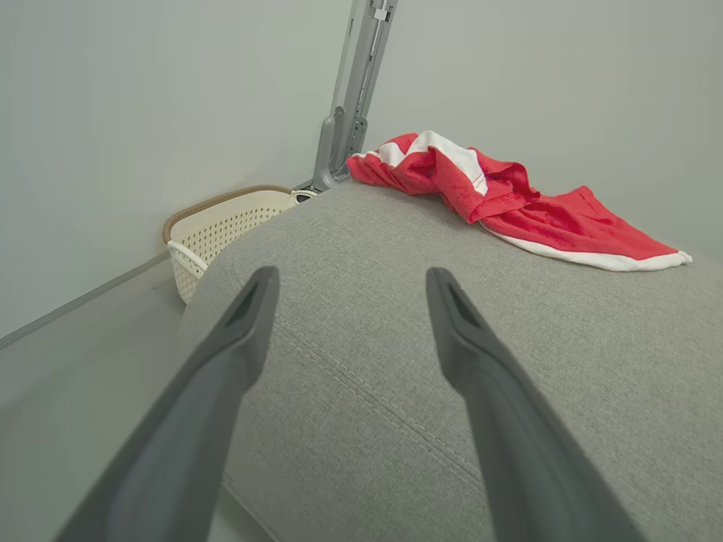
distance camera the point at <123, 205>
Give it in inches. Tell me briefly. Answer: Depth: 20.6 inches.
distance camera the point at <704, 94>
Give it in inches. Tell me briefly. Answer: Depth: 24.9 inches.
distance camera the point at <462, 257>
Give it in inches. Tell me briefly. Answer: Depth: 12.7 inches.
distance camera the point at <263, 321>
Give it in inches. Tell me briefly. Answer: Depth: 3.5 inches.
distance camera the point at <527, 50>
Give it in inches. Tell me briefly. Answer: Depth: 29.2 inches.
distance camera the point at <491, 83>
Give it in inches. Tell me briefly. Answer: Depth: 31.5 inches.
